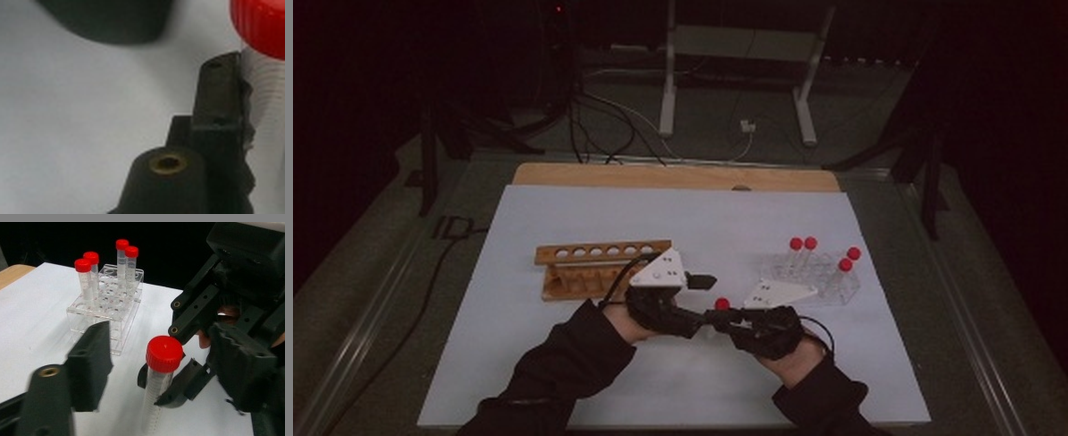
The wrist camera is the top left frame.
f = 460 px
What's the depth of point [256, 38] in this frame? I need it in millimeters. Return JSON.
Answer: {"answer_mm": 61}
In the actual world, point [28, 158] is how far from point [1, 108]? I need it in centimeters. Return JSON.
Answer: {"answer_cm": 3.7}
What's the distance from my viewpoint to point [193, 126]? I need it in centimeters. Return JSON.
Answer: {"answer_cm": 7.7}
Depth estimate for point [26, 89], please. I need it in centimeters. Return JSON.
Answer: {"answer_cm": 26.4}
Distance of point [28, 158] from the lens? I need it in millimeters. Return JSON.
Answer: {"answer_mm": 242}
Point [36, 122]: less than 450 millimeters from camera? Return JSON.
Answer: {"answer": true}
